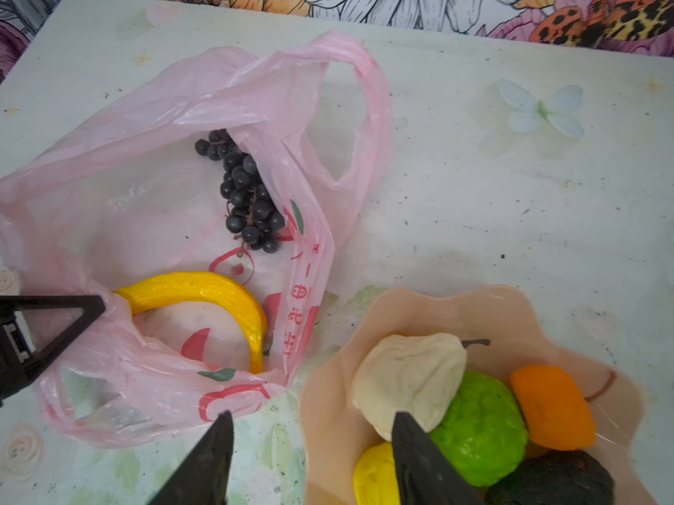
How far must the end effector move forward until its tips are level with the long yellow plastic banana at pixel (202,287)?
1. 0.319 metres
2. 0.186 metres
2.
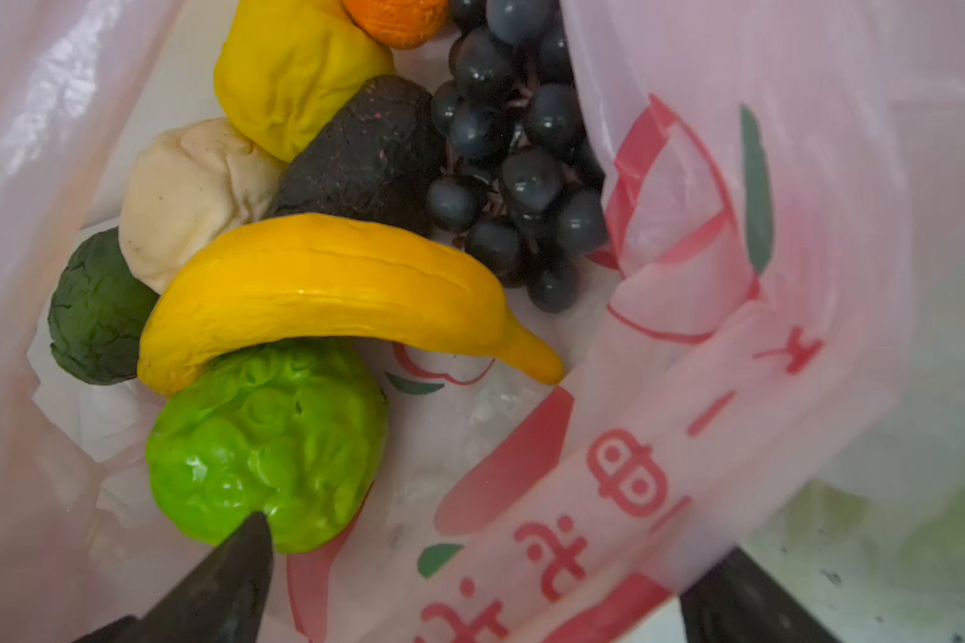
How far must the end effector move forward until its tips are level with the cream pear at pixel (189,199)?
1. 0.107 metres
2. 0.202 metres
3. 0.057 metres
1.
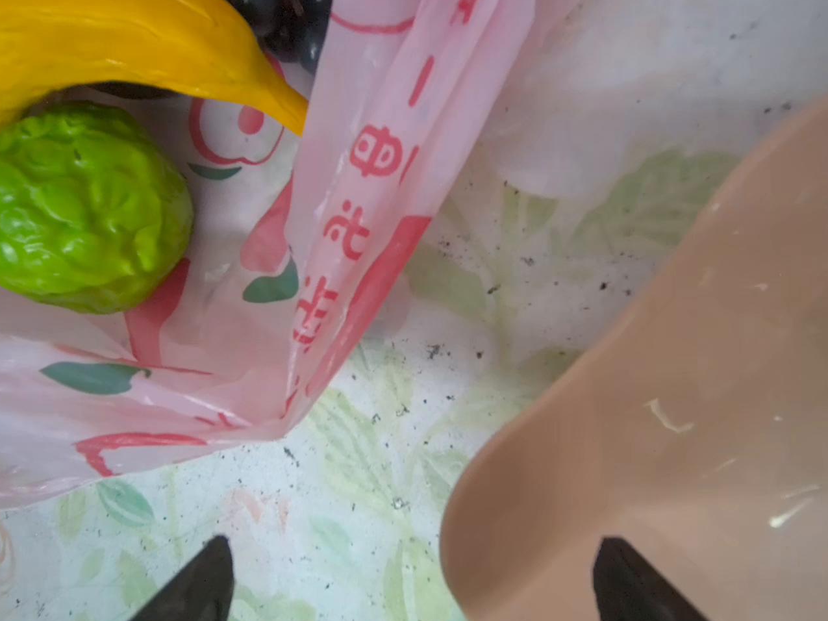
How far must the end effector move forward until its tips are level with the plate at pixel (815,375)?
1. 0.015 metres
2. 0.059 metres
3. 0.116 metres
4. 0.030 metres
4.
